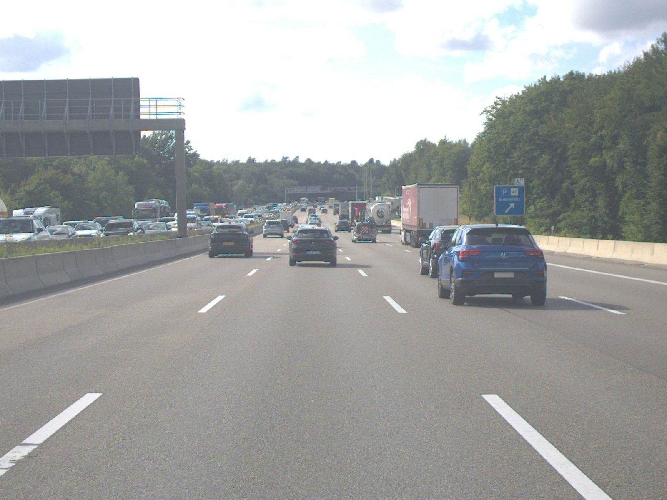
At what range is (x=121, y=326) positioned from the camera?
21146 millimetres

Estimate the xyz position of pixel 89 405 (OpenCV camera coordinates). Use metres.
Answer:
(-2.05, 1.30, 12.03)

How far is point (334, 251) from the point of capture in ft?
165

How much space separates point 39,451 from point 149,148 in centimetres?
7097

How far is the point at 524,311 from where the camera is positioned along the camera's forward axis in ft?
82.2

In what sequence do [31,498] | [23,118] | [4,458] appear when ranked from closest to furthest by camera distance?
[31,498], [4,458], [23,118]

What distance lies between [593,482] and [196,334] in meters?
11.4

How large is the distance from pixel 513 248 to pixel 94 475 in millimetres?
17311

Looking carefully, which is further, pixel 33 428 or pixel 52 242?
pixel 52 242

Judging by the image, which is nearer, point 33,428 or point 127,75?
point 33,428

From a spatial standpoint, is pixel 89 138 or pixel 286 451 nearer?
pixel 286 451

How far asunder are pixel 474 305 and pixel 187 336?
824cm

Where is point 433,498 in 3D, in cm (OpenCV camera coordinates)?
(57, 140, 810)

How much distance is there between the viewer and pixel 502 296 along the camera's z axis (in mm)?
26260

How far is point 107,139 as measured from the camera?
79.9m

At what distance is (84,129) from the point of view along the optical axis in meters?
79.6

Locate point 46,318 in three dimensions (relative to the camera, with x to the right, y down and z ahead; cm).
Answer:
(-458, 108, 2279)

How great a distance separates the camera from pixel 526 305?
88.0 ft

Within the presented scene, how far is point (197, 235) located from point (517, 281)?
1881 inches

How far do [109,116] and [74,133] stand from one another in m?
2.78

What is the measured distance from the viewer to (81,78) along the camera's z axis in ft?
261

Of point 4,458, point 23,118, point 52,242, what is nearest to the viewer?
point 4,458

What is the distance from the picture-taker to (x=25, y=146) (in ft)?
262
